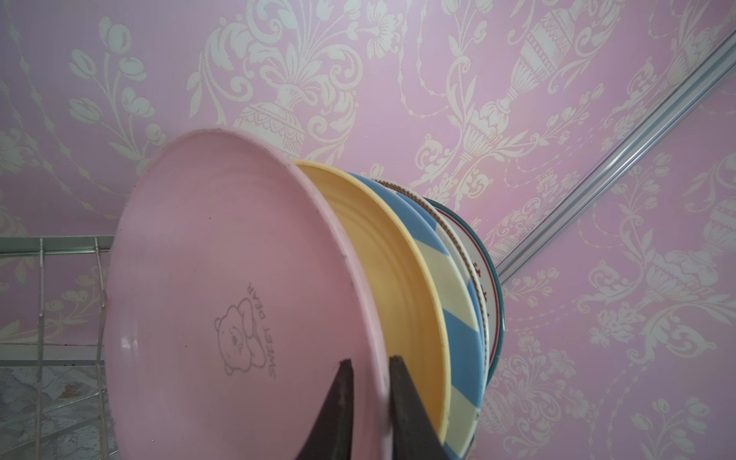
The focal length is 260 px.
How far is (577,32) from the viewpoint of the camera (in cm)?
35.8

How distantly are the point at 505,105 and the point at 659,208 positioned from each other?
0.372 metres

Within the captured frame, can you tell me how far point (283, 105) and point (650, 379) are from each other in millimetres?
701

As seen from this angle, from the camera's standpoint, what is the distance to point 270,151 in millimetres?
94

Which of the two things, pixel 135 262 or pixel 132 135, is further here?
pixel 132 135

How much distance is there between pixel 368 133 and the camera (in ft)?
1.151

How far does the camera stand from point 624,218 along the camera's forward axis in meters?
0.513

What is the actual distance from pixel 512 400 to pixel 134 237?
2.408 feet

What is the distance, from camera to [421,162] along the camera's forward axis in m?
0.404

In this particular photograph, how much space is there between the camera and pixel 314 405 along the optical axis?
4.35 inches

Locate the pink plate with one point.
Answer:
(223,279)

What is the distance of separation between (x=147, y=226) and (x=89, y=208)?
0.244 meters

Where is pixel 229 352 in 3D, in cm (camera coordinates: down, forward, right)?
(6.4, 13.8, -7.5)

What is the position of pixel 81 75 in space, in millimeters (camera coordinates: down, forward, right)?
(-127, 235, -264)

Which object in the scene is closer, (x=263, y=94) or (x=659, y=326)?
(x=263, y=94)

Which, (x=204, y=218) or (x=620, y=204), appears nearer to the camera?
(x=204, y=218)

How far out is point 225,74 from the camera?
0.267 m

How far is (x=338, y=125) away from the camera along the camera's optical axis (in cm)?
33.2
